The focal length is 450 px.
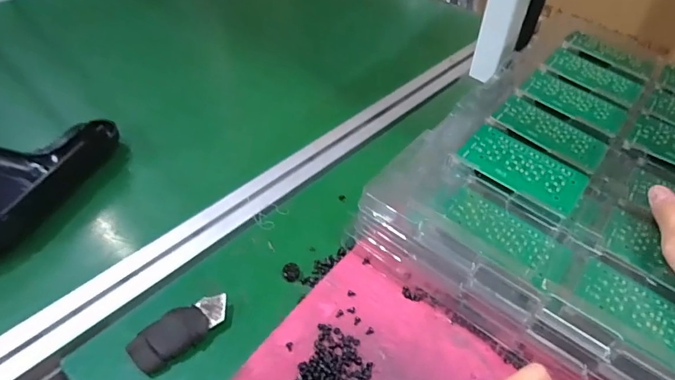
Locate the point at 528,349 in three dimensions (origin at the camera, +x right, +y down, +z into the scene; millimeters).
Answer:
(147, 122, 341)

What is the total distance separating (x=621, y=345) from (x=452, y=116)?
250mm

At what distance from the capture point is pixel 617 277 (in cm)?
33.3

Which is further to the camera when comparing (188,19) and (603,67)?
(188,19)

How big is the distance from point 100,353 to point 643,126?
1.734 feet

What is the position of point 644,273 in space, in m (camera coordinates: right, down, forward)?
(0.234, 0.063, 0.330)

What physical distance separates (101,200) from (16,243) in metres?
0.076

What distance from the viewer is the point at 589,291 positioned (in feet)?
1.055

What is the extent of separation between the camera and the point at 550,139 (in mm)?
418

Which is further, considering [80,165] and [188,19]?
[188,19]

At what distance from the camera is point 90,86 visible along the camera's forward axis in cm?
56.5

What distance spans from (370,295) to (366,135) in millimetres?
226

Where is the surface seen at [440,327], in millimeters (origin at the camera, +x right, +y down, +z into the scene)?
(84, 110, 364)

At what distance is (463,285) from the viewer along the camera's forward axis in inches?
13.63

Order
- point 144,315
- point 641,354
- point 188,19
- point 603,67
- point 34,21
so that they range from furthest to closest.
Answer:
point 188,19
point 34,21
point 603,67
point 144,315
point 641,354

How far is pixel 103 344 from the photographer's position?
360mm

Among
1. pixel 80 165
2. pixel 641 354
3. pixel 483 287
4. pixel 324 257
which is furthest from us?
pixel 80 165

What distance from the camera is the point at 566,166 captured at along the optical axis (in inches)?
15.46

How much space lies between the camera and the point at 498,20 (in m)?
0.548

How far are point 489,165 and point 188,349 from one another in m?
0.285

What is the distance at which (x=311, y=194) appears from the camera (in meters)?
0.467

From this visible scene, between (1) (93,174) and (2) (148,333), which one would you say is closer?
(2) (148,333)

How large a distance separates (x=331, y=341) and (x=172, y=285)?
0.143 meters
